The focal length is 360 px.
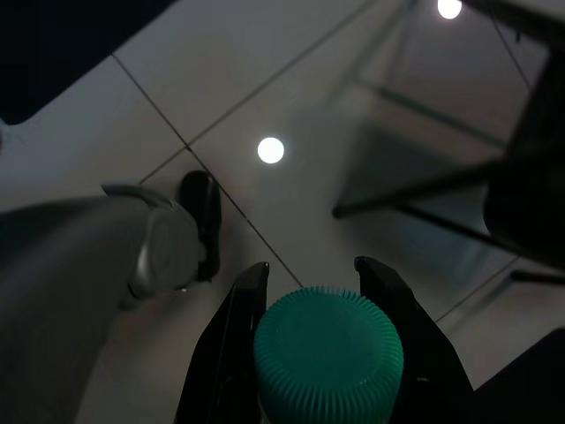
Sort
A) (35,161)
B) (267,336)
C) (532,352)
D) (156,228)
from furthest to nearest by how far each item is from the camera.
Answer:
(532,352) → (35,161) → (156,228) → (267,336)

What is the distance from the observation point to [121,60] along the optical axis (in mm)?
602

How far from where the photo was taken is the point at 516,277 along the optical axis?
69.8 cm

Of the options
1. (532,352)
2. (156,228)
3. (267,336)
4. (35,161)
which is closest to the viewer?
(267,336)

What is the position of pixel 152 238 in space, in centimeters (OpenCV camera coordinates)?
(-10.1, 2.3, 27.8)

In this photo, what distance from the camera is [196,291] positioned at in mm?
670

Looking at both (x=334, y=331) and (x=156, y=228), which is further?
(x=156, y=228)

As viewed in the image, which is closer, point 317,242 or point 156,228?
point 156,228

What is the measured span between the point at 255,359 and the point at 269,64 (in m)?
0.623

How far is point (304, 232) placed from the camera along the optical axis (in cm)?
66.4

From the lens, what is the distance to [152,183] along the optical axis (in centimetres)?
63.1

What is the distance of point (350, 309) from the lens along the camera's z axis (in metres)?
0.073

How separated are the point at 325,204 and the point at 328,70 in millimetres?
238

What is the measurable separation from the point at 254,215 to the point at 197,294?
18.4cm

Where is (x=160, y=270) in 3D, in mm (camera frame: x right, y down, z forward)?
(-102, 52, 297)

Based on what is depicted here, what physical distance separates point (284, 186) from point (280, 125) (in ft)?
0.357

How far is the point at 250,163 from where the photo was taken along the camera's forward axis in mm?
642

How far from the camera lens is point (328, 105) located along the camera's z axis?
0.639m

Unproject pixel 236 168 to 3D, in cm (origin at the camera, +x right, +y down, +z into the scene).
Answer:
(-8.4, -7.1, 64.2)

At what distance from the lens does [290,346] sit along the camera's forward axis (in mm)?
67

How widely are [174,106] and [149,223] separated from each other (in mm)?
400

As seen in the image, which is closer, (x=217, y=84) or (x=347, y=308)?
(x=347, y=308)

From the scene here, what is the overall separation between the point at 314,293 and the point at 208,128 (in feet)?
1.936
